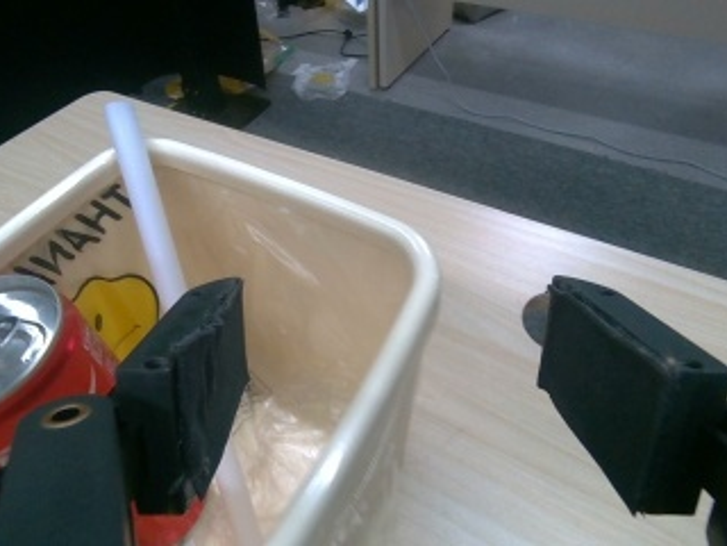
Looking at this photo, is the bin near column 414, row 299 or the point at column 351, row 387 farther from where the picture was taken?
The point at column 351, row 387
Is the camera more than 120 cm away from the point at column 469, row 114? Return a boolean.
True
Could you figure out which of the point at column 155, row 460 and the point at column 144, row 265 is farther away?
The point at column 144, row 265
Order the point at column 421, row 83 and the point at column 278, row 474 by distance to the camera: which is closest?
The point at column 278, row 474
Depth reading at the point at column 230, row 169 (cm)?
Roughly 20.0 cm
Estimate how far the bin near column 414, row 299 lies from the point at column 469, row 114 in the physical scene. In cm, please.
Roughly 156.2 cm
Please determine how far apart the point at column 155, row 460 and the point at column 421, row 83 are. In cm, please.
Roughly 181.1 cm
